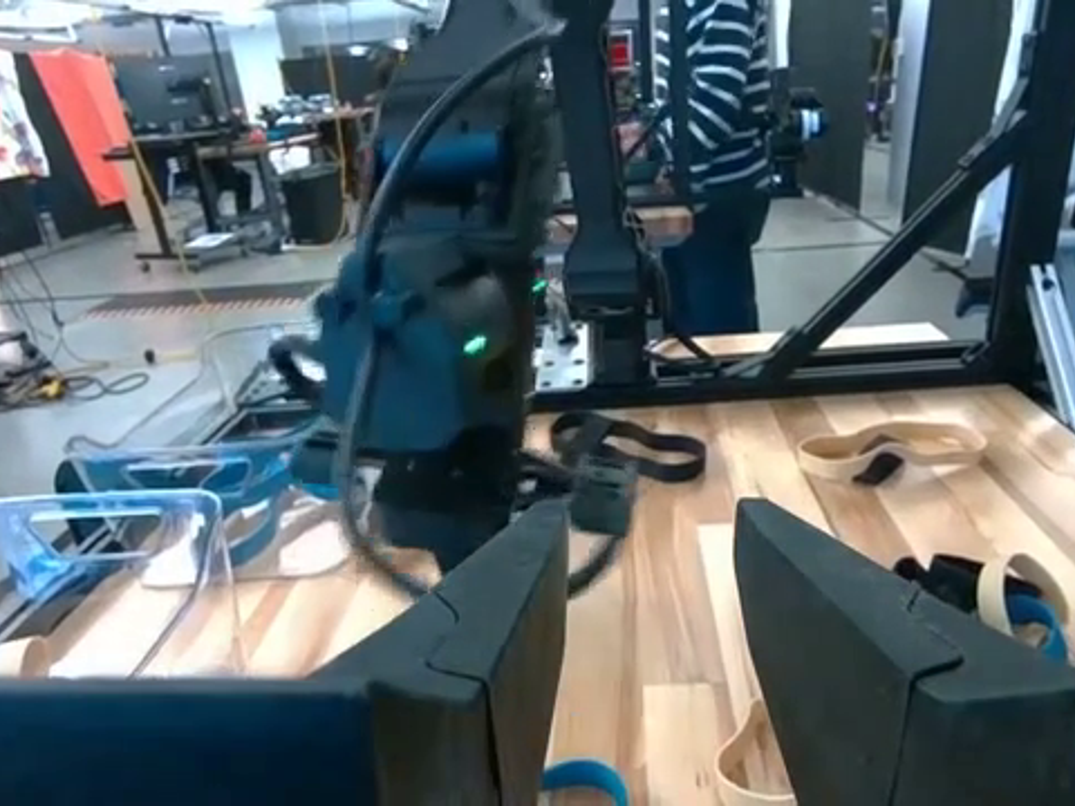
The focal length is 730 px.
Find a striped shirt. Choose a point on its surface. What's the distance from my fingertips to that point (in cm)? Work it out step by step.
Where the fingertips would meet: at (660, 535), depth ≈ 11.0 cm
Striped shirt: at (715, 86), depth ≈ 140.5 cm
Ahead = object depth - fingertip depth = 140.5 - 11.0 = 129.5 cm
Right of the fingertips ≈ 22.7 cm
Down from the fingertips ≈ -64.7 cm
Total distance = √(ahead² + right² + down²) = √(129.5² + 22.7² + (-64.7)²) = 146.5 cm
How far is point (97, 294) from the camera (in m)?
4.54
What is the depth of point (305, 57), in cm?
515.6
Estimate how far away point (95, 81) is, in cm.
466.0
